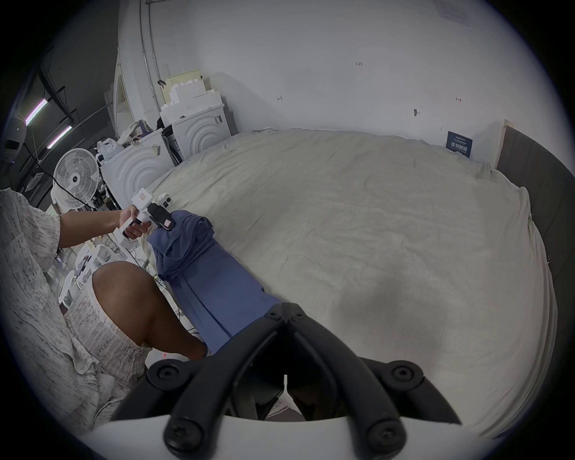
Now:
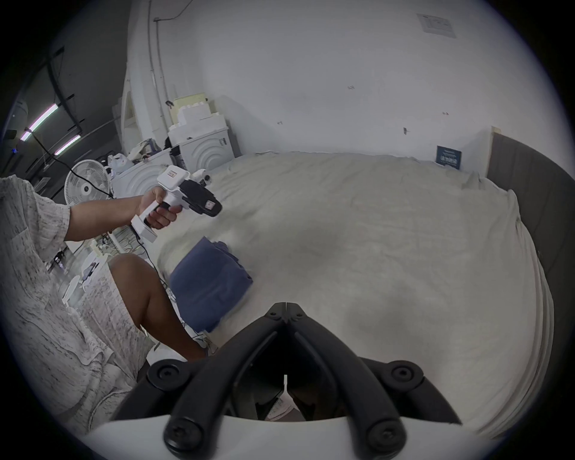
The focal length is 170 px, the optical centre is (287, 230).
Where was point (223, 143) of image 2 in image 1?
[218, 121]
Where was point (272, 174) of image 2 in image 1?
[272, 152]
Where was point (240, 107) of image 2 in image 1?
[237, 83]
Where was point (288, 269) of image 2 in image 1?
[296, 262]
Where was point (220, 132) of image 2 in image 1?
[216, 109]
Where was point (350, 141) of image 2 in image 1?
[356, 119]
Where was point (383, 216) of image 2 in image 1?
[400, 203]
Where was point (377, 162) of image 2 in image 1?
[386, 143]
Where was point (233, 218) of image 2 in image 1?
[228, 199]
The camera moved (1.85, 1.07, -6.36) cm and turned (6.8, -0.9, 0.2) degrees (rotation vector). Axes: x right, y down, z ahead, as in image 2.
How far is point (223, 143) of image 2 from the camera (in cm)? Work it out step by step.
Same point in image 1: (218, 121)
Lens distortion: too large to triangulate
Depth: about 148.9 cm
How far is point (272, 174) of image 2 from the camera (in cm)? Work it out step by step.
Same point in image 1: (272, 152)
Lens distortion: small
With the camera's turn undone = (272, 152) rotated by (-6.8, 0.9, -0.2) degrees = (275, 175)
Disparity in x = 275 - 272 = 3 px, too small to triangulate
Depth: about 84.4 cm
